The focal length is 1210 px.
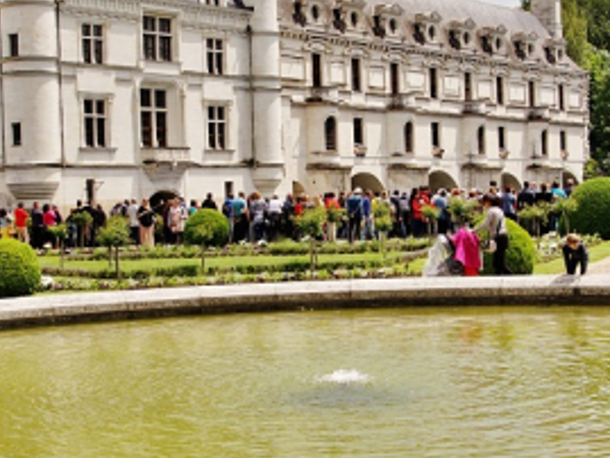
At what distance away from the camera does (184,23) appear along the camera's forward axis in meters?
44.8

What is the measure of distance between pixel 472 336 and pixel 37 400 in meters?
5.05

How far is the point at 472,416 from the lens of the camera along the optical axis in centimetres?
843

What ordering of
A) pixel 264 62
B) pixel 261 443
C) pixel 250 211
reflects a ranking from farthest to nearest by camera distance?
pixel 264 62, pixel 250 211, pixel 261 443

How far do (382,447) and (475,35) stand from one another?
188 ft

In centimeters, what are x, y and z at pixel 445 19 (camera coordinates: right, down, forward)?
(732, -1095, 6278)

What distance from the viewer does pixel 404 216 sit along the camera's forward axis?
109 feet

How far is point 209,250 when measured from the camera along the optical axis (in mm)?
29587

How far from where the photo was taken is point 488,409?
8.64 metres

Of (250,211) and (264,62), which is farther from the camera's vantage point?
(264,62)

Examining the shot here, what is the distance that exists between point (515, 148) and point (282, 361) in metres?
54.4

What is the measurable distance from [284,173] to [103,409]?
40.7 metres

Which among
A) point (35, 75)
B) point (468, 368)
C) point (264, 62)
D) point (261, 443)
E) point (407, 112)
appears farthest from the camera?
point (407, 112)

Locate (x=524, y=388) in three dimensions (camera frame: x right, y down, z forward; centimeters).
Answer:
(171, 124, 943)

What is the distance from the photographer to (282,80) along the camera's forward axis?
164 feet

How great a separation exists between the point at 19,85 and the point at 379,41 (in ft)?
68.1

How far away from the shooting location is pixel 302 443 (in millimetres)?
7738

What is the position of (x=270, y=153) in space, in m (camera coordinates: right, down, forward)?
(-1.34, -2.99, 47.27)

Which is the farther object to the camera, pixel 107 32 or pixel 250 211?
pixel 107 32

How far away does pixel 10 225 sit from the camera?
3386cm

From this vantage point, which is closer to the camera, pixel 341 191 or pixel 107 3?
pixel 107 3

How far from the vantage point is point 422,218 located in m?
33.1

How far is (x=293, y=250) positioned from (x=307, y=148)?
955 inches
